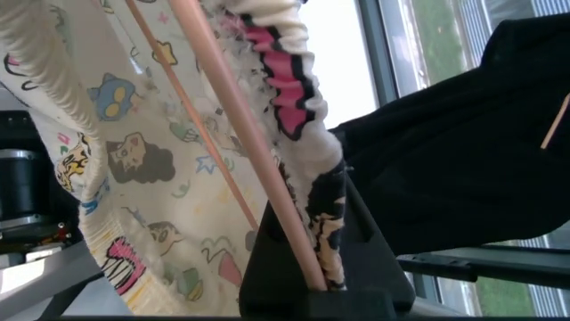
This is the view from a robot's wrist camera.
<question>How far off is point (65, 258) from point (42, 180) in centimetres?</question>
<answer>21.5</answer>
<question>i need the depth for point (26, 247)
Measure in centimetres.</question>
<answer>72.3</answer>
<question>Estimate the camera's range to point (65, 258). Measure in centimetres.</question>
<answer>68.7</answer>
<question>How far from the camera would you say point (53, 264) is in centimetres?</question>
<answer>67.5</answer>
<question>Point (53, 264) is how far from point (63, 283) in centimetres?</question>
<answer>5.9</answer>
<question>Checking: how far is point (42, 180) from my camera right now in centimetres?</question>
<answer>73.9</answer>
